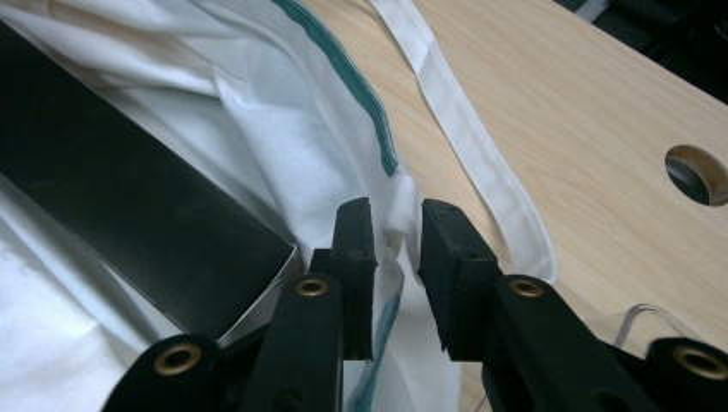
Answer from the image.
From the camera's point of view, is the point at 570,109 more than 4 inches away? Format: JSON -> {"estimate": true}
Estimate how far from the lens the point at 266,203 is. In inches, please. Format: JSON -> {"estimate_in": 8.3}
please estimate depth for the point at 483,182
In inches, please. Format: JSON -> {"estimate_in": 9.0}
Which one's further back, the point at 435,218 or the point at 145,246? Format: JSON -> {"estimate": "point at 145,246"}
